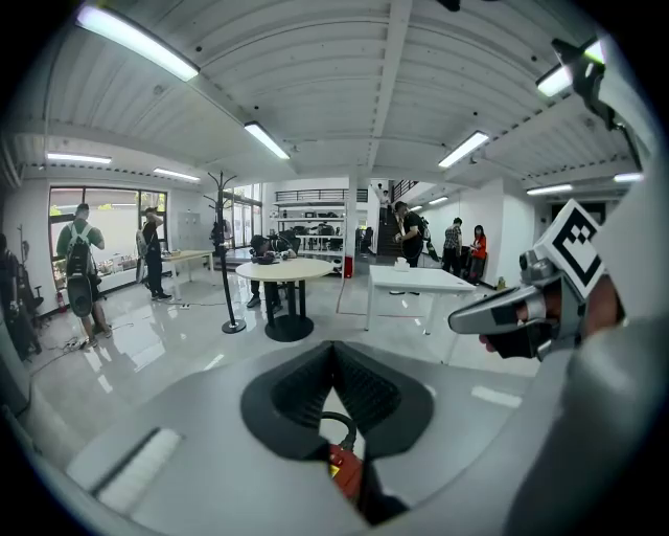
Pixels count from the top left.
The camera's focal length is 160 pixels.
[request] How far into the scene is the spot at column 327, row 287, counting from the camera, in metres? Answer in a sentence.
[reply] Relative to the camera, the spot at column 327, row 287 sits at a depth of 2.970 metres.
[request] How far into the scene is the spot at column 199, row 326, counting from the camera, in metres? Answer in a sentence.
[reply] Relative to the camera, the spot at column 199, row 326 sits at a depth of 1.453 metres.
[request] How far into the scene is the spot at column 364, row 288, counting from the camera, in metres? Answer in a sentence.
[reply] Relative to the camera, the spot at column 364, row 288 sits at a depth of 2.942 metres.
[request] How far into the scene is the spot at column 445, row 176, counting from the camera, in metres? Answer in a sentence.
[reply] Relative to the camera, the spot at column 445, row 176 sits at a depth of 2.979 metres.
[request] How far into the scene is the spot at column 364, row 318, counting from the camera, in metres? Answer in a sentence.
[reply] Relative to the camera, the spot at column 364, row 318 sits at a depth of 1.859 metres.
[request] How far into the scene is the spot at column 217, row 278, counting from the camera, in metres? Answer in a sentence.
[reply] Relative to the camera, the spot at column 217, row 278 sits at a depth of 3.164 metres.
